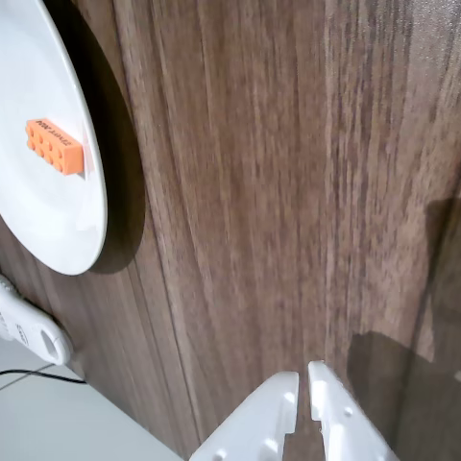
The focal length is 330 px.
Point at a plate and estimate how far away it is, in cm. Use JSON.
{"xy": [55, 211], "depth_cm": 25.1}
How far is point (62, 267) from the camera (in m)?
0.236
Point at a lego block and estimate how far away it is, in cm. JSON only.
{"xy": [53, 144], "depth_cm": 18.9}
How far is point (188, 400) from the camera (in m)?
0.250
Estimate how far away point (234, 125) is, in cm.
13.4
